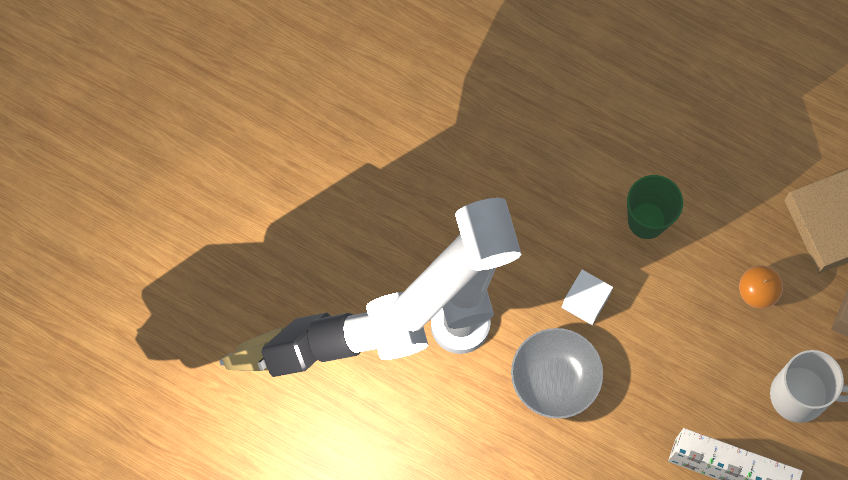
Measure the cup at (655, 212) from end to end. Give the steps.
True span: about 9.4 cm
Opposite edges: (655, 175), (655, 237)
Span in the image = 237 - 175 = 62 px
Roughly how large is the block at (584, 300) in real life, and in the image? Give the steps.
True span: about 6.4 cm
Opposite edges: (576, 315), (597, 278)
Span in the image = sqrt((597 - 576)^2 + (315 - 278)^2) = 43 px
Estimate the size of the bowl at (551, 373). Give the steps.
True span: about 13.7 cm
Opposite edges: (511, 373), (602, 373)
Span in the image = 602 - 511 = 91 px
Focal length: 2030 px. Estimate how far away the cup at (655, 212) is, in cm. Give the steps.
Depth = focal length * true span / span in the image = 2030 * 9.4 / 62 = 307.8 cm
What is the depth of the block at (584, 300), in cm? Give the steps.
Depth = focal length * true span / span in the image = 2030 * 6.4 / 43 = 302.1 cm
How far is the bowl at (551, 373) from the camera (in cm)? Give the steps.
Depth = focal length * true span / span in the image = 2030 * 13.7 / 91 = 305.6 cm
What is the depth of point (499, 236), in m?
2.597
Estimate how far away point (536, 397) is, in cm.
307.1
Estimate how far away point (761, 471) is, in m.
2.963
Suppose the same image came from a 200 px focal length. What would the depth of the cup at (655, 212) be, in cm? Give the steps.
Depth = focal length * true span / span in the image = 200 * 9.4 / 62 = 30.3 cm
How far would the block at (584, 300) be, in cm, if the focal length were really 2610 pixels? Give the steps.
Depth = focal length * true span / span in the image = 2610 * 6.4 / 43 = 388.5 cm
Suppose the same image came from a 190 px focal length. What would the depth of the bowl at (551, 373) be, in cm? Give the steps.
Depth = focal length * true span / span in the image = 190 * 13.7 / 91 = 28.6 cm
